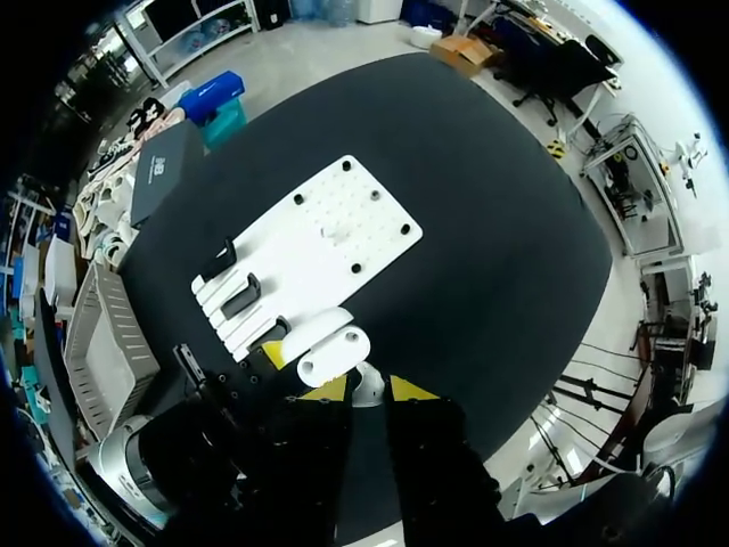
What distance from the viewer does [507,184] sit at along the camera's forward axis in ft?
1.080

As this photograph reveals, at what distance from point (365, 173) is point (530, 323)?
0.334 meters

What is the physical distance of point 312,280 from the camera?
289mm

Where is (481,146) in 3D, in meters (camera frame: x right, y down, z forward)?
(0.193, -0.243, 0.333)

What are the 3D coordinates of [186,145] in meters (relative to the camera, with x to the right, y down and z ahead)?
(-0.522, -0.402, 0.444)

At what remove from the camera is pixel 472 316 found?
1.004 ft

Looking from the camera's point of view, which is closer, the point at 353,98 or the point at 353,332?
the point at 353,332

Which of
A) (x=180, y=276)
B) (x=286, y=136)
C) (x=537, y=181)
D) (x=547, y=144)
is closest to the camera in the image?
(x=180, y=276)

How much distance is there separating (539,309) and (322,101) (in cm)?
50.5

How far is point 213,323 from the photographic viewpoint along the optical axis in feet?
0.903

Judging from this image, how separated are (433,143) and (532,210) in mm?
203

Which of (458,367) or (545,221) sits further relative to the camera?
(545,221)

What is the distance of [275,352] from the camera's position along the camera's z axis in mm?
139

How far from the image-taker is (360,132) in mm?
321

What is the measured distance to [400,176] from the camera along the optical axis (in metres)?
0.317

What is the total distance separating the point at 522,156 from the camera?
0.339 m

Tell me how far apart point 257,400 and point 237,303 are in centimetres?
15.3

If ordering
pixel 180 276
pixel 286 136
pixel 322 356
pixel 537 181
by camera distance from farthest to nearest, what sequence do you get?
1. pixel 537 181
2. pixel 286 136
3. pixel 180 276
4. pixel 322 356

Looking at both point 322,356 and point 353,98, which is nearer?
point 322,356

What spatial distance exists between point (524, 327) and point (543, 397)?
14.5 cm

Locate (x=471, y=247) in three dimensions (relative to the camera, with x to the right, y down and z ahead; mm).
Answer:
(142, -54, 314)

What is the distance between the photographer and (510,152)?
1.108ft

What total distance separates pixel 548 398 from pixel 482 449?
4.229 ft
